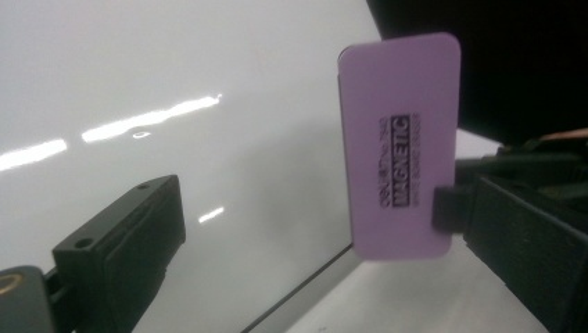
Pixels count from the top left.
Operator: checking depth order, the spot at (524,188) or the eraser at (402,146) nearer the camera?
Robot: The spot at (524,188).
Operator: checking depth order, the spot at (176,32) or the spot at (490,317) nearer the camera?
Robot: The spot at (176,32).
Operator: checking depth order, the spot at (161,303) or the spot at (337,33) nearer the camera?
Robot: The spot at (161,303).
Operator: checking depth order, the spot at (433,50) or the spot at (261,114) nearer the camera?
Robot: The spot at (433,50).
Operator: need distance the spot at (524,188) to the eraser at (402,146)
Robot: ~6.0 cm.
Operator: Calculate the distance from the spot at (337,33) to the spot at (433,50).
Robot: ~16.3 cm.
